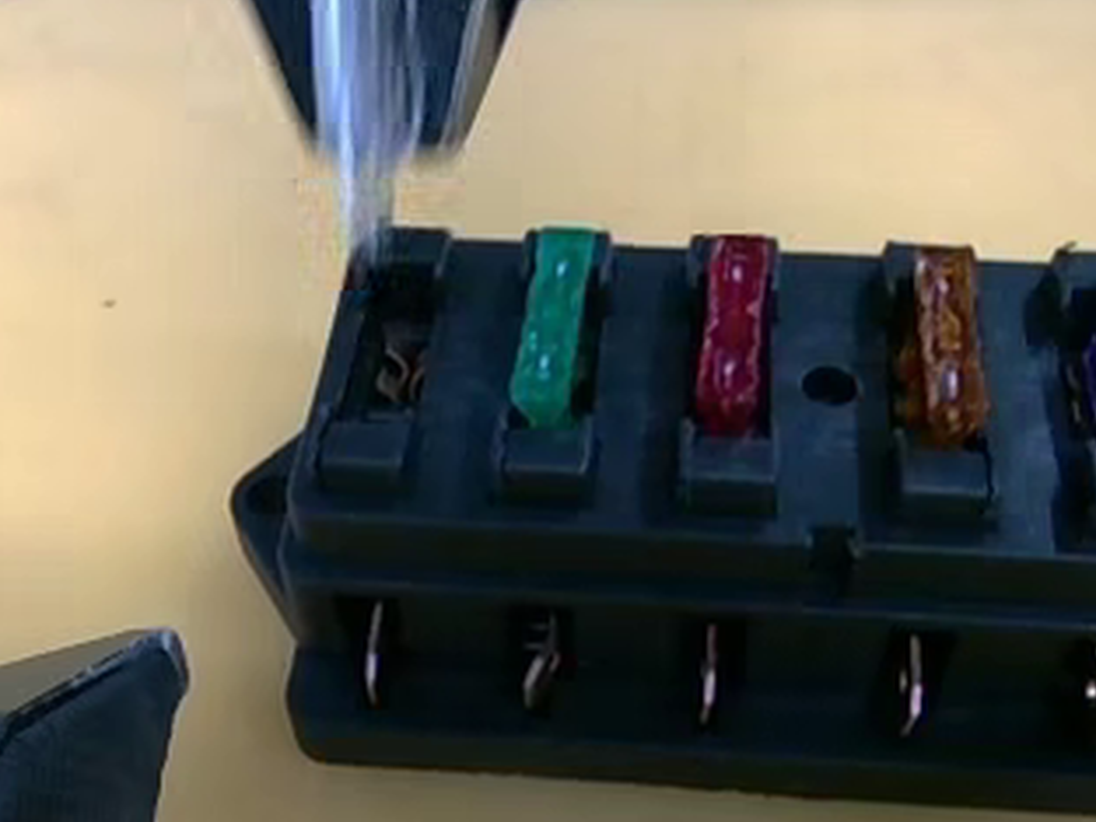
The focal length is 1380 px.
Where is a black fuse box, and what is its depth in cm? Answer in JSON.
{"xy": [821, 603], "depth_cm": 11.5}
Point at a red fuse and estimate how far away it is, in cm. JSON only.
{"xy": [726, 376], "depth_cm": 11.8}
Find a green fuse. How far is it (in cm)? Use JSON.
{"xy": [540, 393], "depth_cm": 11.6}
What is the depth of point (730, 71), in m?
0.191
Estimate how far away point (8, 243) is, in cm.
17.8
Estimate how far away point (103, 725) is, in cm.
8.4
